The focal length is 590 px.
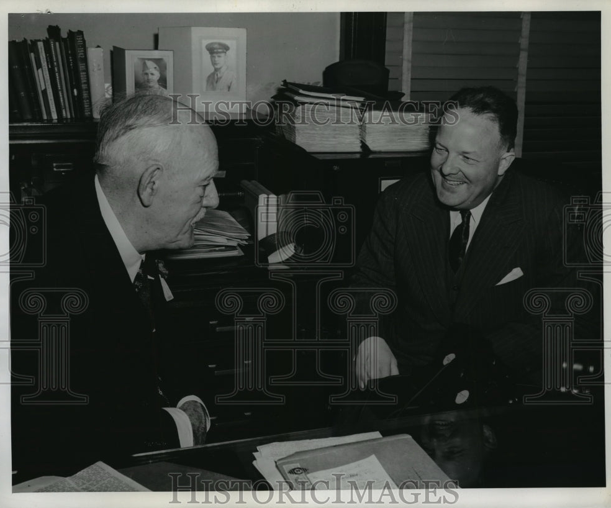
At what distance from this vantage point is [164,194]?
1720mm

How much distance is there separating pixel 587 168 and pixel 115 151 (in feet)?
7.22

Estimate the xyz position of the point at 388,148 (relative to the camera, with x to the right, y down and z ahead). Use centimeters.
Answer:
(32, -41, 228)

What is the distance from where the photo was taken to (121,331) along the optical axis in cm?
170

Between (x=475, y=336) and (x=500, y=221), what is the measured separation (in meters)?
0.42

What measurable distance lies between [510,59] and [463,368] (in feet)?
5.57

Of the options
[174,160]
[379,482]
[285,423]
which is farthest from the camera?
[285,423]

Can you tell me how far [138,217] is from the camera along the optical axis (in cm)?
173

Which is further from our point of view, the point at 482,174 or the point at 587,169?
the point at 587,169

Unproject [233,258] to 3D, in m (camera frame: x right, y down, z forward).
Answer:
(-0.29, 0.02, 2.35)

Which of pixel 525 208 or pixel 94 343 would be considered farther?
pixel 525 208

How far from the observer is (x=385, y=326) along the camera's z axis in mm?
2254

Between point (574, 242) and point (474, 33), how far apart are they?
117 cm

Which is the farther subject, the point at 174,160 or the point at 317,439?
the point at 174,160

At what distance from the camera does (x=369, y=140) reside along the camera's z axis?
7.43 feet

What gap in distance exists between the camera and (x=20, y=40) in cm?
227

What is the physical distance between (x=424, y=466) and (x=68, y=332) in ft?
3.40

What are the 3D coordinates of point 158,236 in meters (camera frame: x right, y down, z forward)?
(-0.44, -0.05, 1.79)

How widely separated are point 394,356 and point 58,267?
1.21 m

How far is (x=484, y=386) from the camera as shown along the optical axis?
5.28ft

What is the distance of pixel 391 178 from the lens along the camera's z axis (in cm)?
226

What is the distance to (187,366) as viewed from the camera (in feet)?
7.63

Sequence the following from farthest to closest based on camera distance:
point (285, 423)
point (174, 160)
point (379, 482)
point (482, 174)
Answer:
point (285, 423) → point (482, 174) → point (174, 160) → point (379, 482)
